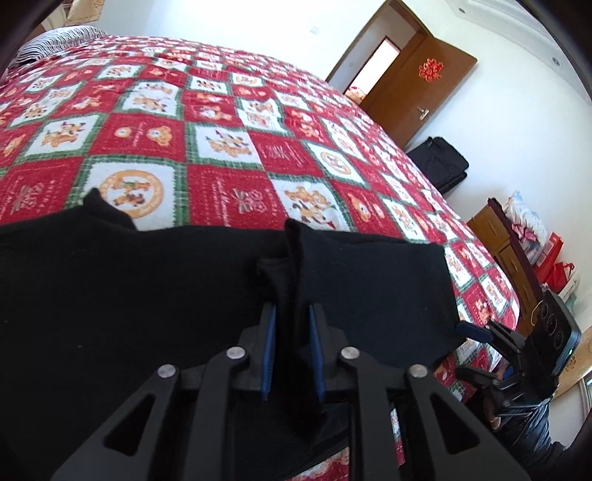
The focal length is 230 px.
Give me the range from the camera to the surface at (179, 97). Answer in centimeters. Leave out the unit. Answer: 24.8
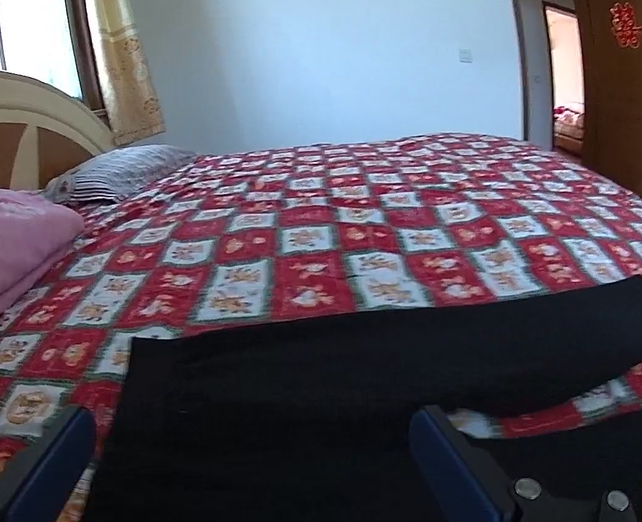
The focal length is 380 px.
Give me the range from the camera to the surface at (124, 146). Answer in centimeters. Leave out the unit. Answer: 157.0
